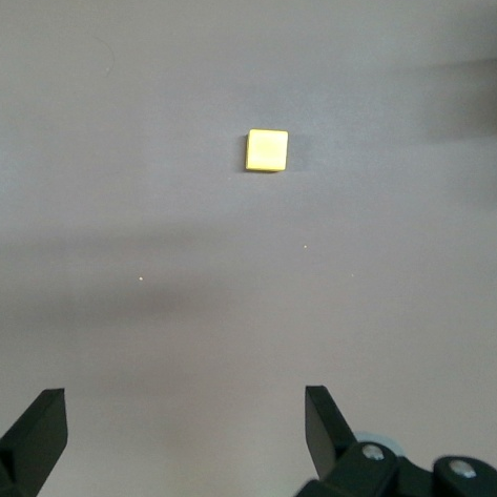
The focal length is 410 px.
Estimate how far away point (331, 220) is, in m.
0.584
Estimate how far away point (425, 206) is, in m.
0.576
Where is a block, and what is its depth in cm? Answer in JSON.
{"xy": [266, 150], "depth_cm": 53.1}
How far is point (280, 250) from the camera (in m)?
0.594
